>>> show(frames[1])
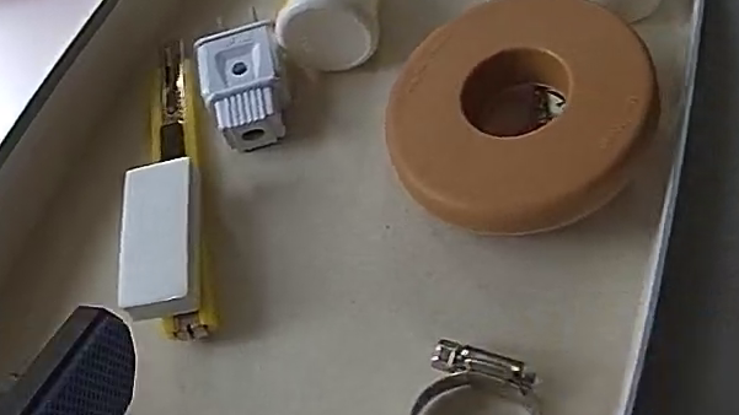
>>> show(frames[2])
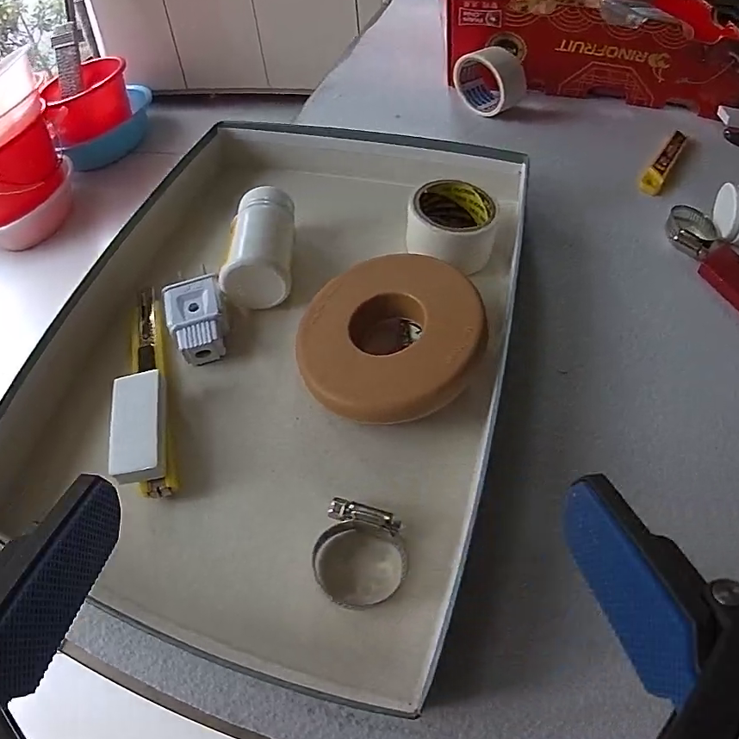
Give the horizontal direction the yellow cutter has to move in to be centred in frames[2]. Right
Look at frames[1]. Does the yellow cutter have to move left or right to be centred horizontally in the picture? Right
